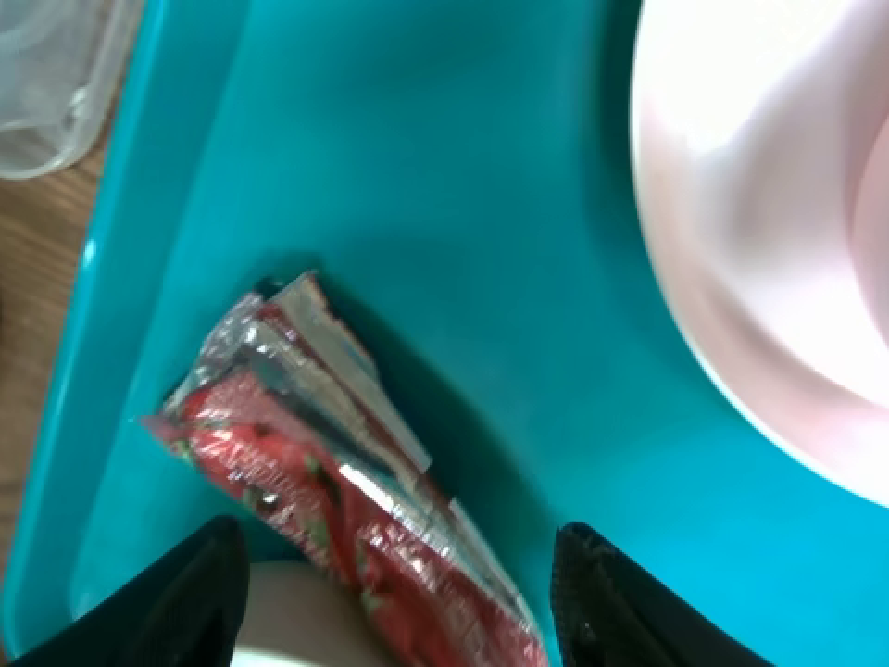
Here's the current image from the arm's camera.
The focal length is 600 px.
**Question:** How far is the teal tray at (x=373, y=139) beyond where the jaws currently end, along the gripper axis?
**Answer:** 2.9 in

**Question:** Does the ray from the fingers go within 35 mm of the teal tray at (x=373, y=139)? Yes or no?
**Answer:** no

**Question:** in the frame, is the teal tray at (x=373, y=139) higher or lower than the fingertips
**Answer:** higher

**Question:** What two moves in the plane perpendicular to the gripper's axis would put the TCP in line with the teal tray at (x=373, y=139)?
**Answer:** 0.2 in left / 2.0 in up

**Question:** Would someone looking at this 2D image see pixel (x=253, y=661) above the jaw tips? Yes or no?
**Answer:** no

